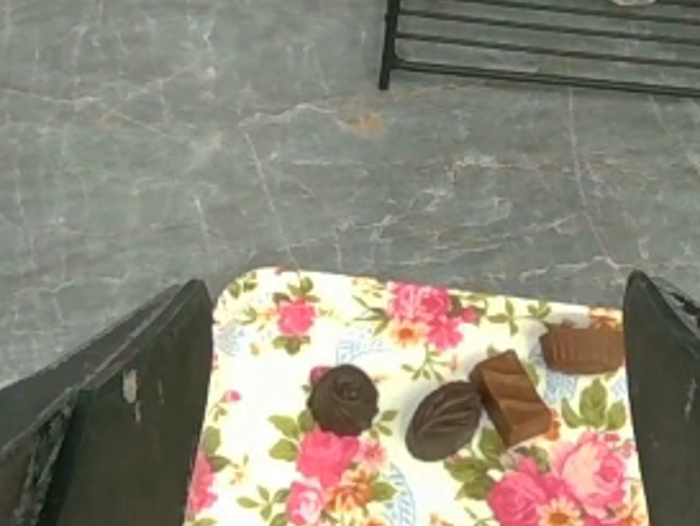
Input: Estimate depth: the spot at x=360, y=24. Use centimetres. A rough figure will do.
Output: 52 cm
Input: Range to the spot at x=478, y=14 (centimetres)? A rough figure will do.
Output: 52 cm
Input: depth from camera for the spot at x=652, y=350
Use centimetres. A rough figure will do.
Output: 13 cm
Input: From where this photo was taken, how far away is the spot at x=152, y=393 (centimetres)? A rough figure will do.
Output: 12 cm
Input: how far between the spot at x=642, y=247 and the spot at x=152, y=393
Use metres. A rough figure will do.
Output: 0.38 m
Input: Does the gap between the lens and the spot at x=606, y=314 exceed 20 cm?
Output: yes
